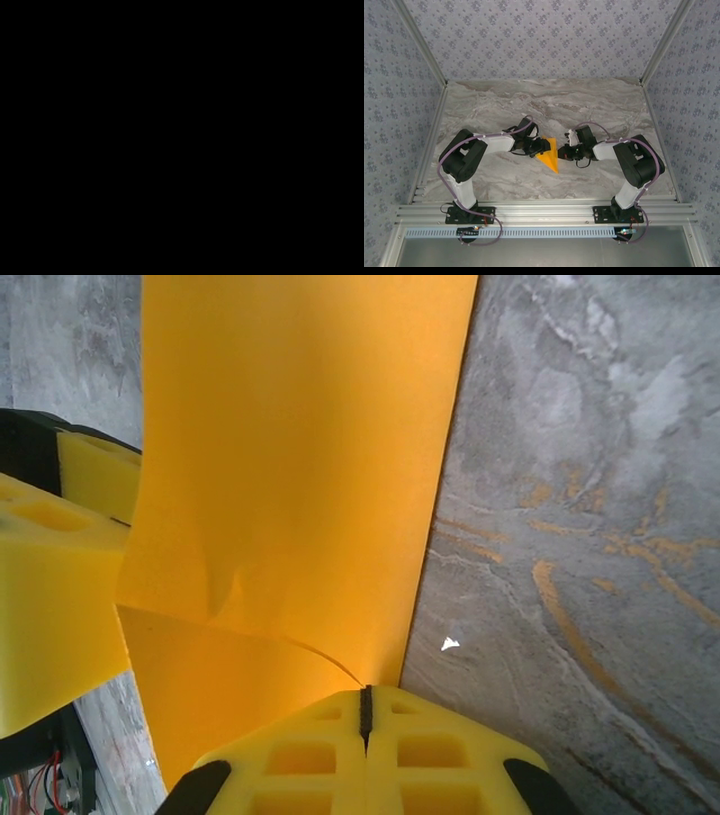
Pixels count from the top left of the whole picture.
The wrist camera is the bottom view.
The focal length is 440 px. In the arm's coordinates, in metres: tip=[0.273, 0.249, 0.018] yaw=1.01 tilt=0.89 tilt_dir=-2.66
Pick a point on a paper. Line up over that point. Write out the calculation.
Paper: pixel (294, 444)
Spot straight below the gripper: (386, 703)
Gap right in the picture ~ -0.017 m
Gap up in the picture ~ 0.059 m
Picture right, in the arm's axes = (cos(yaw), sin(yaw)) = (cos(1.01), sin(1.01)) = (0.532, 0.847)
Picture up, in the arm's axes = (-sin(yaw), cos(yaw)) = (-0.847, 0.532)
Move = gap right * picture right + gap up * picture up = -0.017 * (0.532, 0.847) + 0.059 * (-0.847, 0.532) = (-0.059, 0.017) m
Goal = tip + move = (0.273, 0.249) + (-0.059, 0.017) = (0.214, 0.266) m
Distance to move = sqrt((-0.059)**2 + 0.017**2) = 0.061 m
Lined up before the move (within 0.02 m)? 0.061 >= 0.02, so no
